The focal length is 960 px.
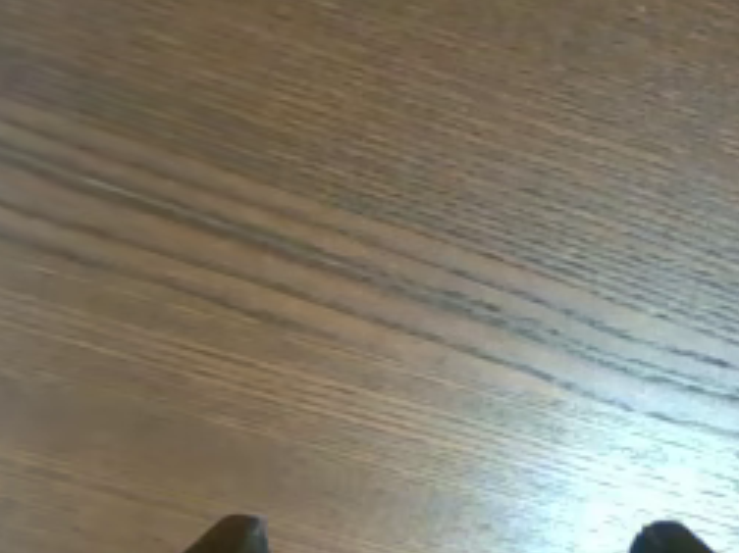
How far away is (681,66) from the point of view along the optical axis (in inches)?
8.73

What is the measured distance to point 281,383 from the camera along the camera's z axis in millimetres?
266

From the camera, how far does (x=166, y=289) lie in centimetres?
25.7

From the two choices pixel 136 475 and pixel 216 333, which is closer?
pixel 216 333

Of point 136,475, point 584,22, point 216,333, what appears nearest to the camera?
point 584,22

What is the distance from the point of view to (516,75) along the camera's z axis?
22.6 centimetres

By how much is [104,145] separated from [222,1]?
48 millimetres

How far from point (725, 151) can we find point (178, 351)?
153mm

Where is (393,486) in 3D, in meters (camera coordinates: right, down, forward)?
(0.007, 0.060, 0.277)

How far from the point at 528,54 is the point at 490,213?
0.041 m

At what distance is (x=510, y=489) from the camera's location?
10.82 inches

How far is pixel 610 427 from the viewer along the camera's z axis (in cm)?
26.4

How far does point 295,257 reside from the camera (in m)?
0.250

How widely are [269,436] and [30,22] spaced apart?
125mm

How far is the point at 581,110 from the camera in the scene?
22.8cm

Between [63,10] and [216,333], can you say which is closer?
[63,10]

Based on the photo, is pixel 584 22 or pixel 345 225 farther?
pixel 345 225

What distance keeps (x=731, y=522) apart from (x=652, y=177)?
0.360ft

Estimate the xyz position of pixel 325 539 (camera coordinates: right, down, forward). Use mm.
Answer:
(-12, 77, 287)

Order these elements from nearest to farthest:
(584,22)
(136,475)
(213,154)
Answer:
(584,22)
(213,154)
(136,475)

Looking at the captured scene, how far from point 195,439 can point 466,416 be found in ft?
0.250

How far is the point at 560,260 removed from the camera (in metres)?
0.245

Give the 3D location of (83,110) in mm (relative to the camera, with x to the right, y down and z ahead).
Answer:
(-69, -41, 239)
